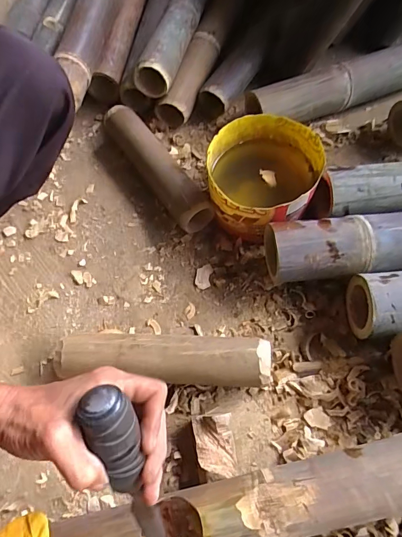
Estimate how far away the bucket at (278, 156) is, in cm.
54.3
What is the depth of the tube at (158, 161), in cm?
59.8
